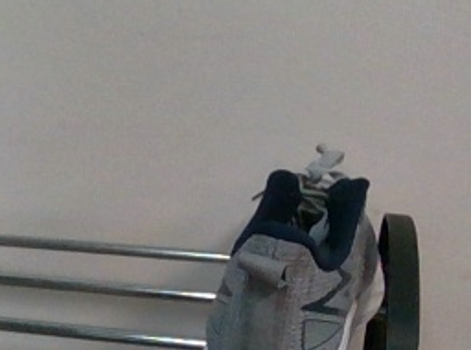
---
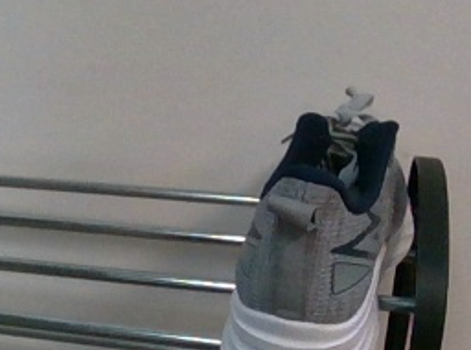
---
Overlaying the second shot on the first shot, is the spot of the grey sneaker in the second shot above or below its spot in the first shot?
above
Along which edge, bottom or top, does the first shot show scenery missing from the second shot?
top
